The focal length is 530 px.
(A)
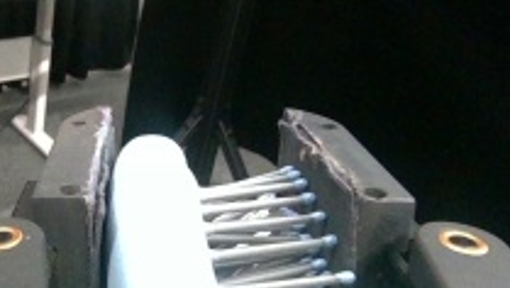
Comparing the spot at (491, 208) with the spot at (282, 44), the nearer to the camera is the spot at (491, 208).
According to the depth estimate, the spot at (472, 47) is 1.26 m from the camera.
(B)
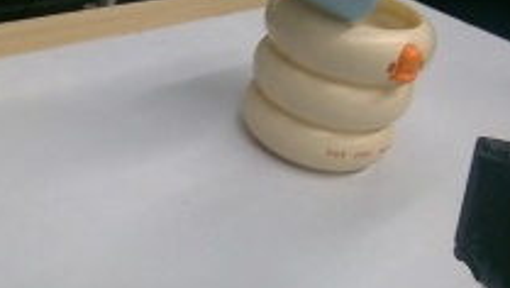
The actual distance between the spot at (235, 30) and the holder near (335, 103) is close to 0.23 m.
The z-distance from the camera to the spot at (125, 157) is 0.32 m.
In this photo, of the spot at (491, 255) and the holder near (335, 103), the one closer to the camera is the spot at (491, 255).
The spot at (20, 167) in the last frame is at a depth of 0.29 m.
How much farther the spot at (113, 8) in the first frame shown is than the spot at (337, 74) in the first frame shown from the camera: 0.77 m.
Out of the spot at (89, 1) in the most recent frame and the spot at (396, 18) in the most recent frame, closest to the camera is the spot at (396, 18) in the most recent frame.
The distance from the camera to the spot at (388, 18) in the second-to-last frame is 1.35 m.
